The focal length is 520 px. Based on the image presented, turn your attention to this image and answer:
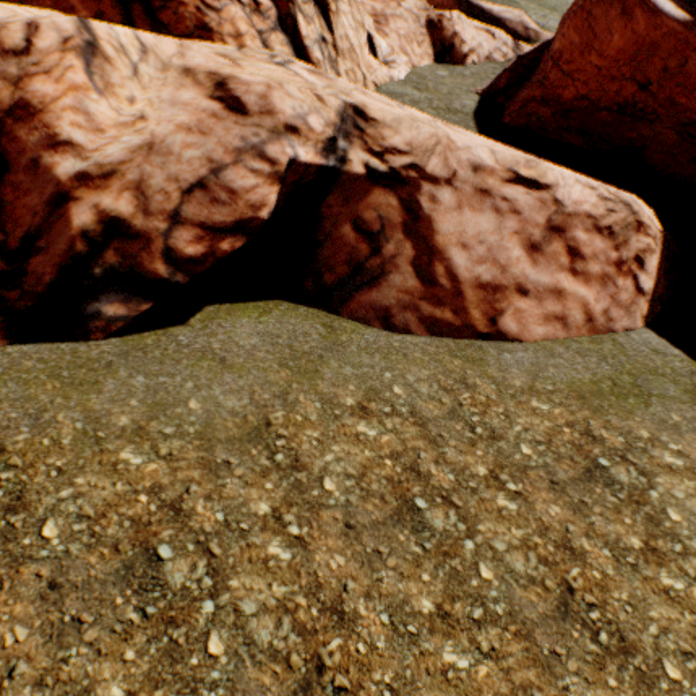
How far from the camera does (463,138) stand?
1051 centimetres

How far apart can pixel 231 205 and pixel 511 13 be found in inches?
1281

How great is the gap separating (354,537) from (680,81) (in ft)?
55.6

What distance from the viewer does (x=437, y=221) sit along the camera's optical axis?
31.9 ft

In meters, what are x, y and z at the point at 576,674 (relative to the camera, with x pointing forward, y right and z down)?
(5.18, 2.39, 3.38)

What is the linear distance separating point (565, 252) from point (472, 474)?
219 inches

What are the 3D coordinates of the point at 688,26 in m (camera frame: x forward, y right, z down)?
(14.24, 9.94, -9.36)

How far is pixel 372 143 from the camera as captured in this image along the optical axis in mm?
9870

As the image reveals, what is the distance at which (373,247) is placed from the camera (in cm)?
957

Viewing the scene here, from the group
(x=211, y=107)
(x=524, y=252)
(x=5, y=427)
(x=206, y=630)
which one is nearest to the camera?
(x=206, y=630)

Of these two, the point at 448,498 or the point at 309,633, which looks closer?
the point at 309,633

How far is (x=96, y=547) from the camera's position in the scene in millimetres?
5673

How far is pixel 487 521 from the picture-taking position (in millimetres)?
6502

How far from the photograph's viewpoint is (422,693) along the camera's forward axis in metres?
4.94

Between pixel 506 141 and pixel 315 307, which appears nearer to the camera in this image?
pixel 315 307

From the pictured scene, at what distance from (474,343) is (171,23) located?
14.4 metres

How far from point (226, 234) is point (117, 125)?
2.16 metres

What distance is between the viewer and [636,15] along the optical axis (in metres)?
15.0

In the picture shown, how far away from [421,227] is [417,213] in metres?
0.28

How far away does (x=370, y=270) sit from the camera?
9.53 m

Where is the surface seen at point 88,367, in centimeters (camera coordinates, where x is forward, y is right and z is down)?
(745, -349, 27)

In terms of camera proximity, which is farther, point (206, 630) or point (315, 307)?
point (315, 307)

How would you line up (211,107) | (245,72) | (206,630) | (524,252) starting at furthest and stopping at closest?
(524,252), (245,72), (211,107), (206,630)
